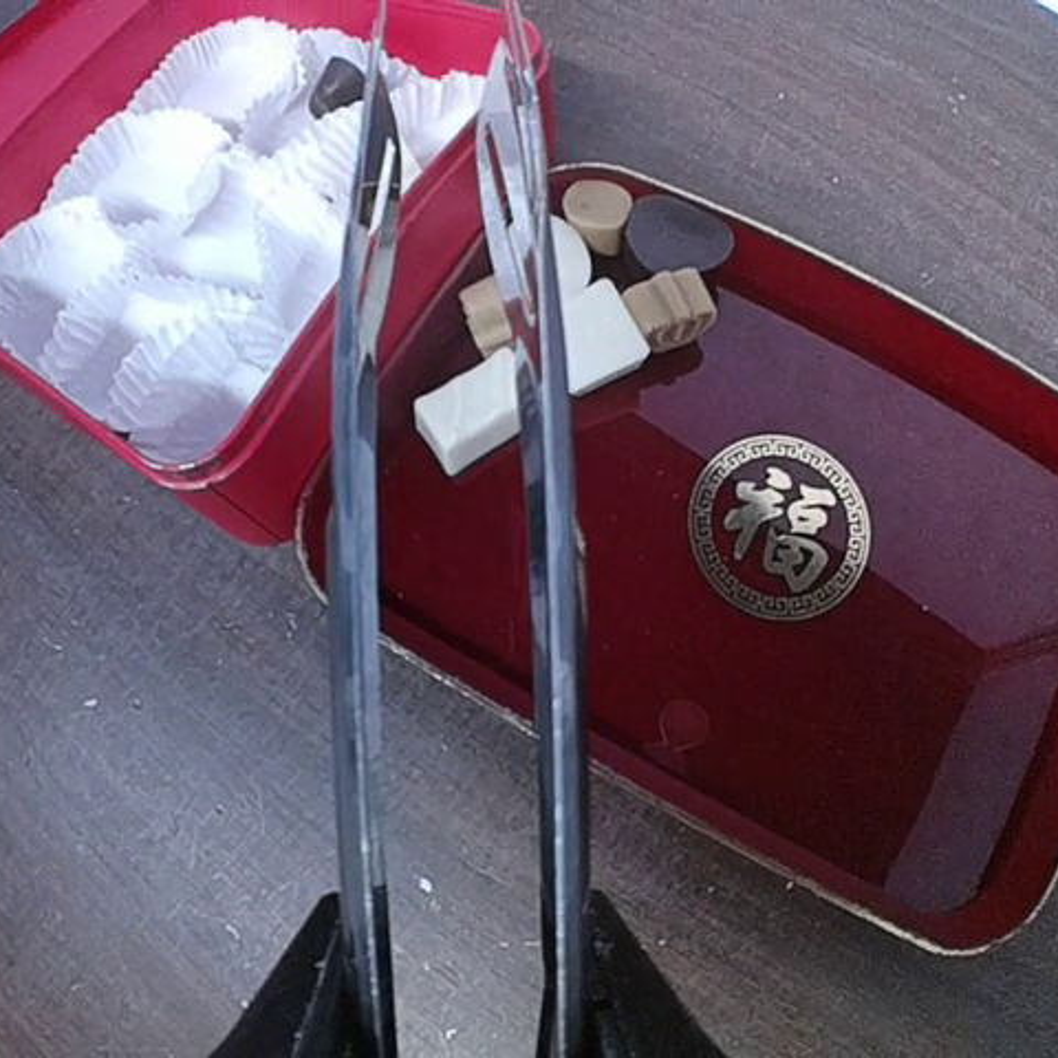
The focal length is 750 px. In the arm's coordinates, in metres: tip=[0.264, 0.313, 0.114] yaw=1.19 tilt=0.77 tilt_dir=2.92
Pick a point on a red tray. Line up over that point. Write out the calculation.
Red tray: pixel (898, 748)
Going straight down, the gripper lands at: (522, 852)
Offset right in the image ≈ 0.107 m
Offset up in the image ≈ 0.019 m
Image right, in the arm's axes = (cos(yaw), sin(yaw)) = (cos(1.19), sin(1.19)) = (0.372, 0.928)
Image up, in the arm's axes = (-sin(yaw), cos(yaw)) = (-0.928, 0.372)
Move = offset right × image right + offset up × image up = 0.107 × (0.372, 0.928) + 0.019 × (-0.928, 0.372) = (0.022, 0.106) m
Target = tip + move = (0.264, 0.313) + (0.022, 0.106) = (0.286, 0.419) m
Length of the move = √(0.022² + 0.106²) = 0.108 m
Lined up before the move (within 0.02 m)? 0.108 ≥ 0.02, so no
